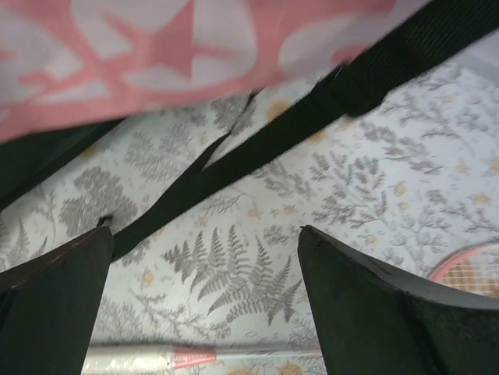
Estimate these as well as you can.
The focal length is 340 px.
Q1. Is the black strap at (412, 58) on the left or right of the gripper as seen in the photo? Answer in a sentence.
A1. Measured against the claw, the black strap at (412, 58) lies right.

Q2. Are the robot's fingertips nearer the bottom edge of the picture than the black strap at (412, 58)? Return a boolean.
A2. True.

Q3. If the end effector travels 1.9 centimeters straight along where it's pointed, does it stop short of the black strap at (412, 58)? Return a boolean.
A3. true

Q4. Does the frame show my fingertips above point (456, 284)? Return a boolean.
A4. True.

